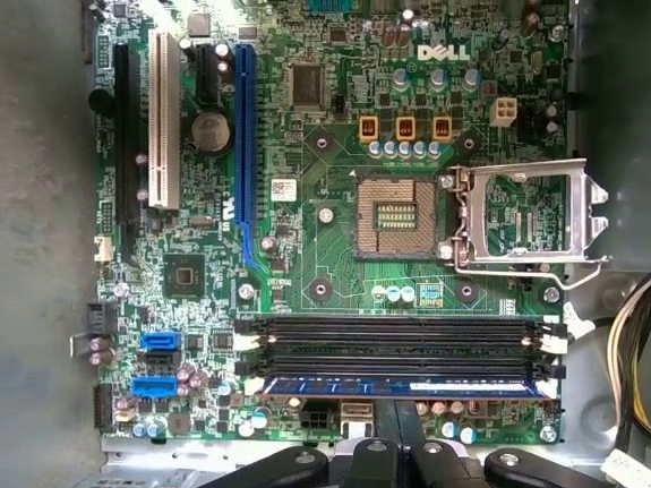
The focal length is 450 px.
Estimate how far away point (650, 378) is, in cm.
24.0
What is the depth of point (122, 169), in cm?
22.4
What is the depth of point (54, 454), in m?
0.212
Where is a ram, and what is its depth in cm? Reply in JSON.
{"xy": [340, 386], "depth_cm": 21.8}
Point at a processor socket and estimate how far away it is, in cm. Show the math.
Pixel: (393, 214)
Endpoints: (396, 178), (396, 258)
Size in the image = 258 - 178 = 80 px
Actual size: about 4.1 cm
Distance = focal length * actual size / size in the image = 450 * 4.1 / 80 = 23.1 cm
